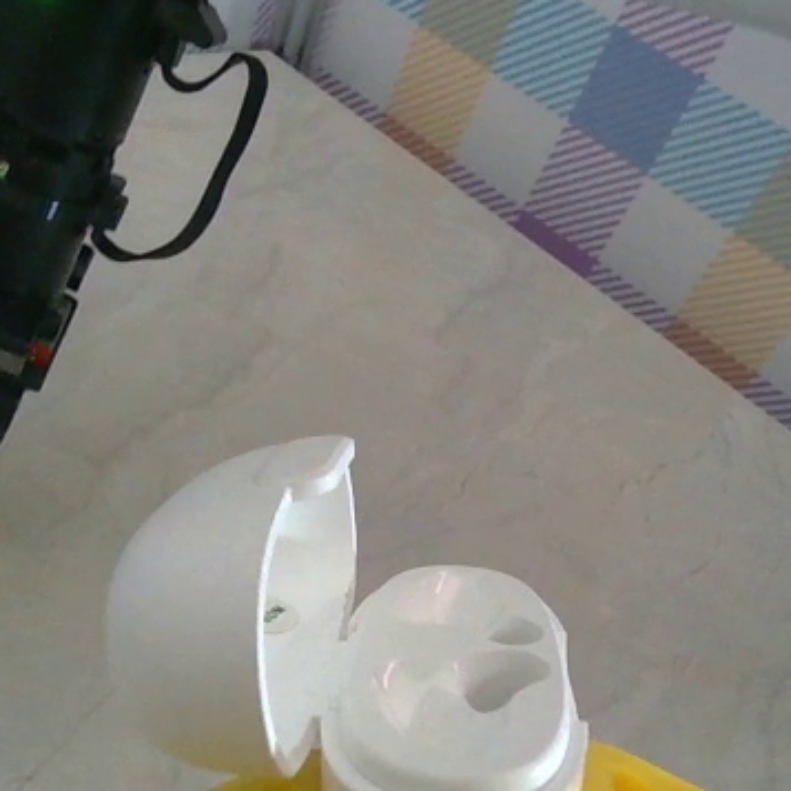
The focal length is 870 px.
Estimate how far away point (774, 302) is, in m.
0.733
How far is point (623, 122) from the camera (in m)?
0.743
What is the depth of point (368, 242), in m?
0.636
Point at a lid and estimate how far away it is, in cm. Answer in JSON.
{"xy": [233, 583], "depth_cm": 6.6}
